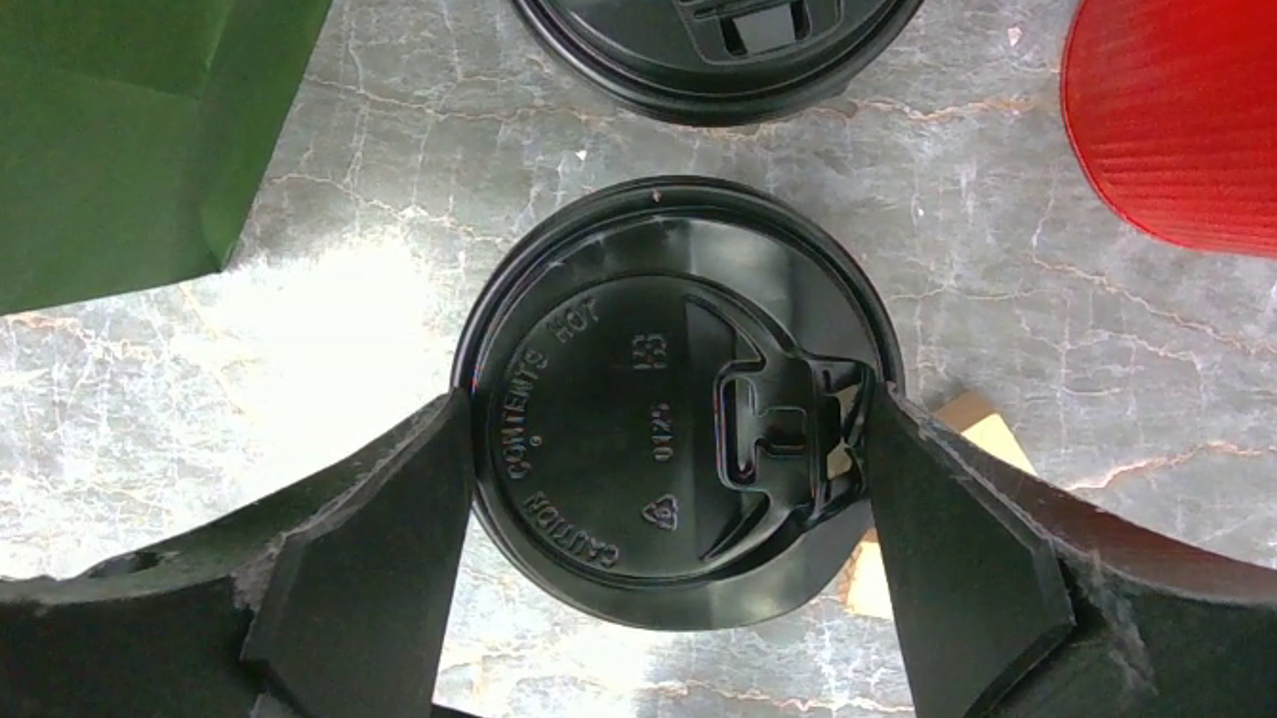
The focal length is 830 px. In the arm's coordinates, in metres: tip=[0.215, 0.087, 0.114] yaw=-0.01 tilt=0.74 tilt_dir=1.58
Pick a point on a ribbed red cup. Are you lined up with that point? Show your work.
Ribbed red cup: at (1276, 96)
Going straight down, the gripper lands at: (671, 411)
Error right in the image ≈ 0.116 m
Error up in the image ≈ 0.058 m
Image right, in the arm's axes = (cos(yaw), sin(yaw)) = (cos(-0.01), sin(-0.01)) = (1.000, -0.010)
Image up, in the arm's axes = (-sin(yaw), cos(yaw)) = (0.010, 1.000)
Move = error right × image right + error up × image up = 0.116 × (1.000, -0.010) + 0.058 × (0.010, 1.000) = (0.117, 0.057) m
New position = tip + move = (0.215, 0.087) + (0.117, 0.057) = (0.332, 0.144) m
Length of the move = √(0.117² + 0.057²) = 0.130 m
Lined up (within 0.02 m)? 0.130 ≥ 0.02, so no
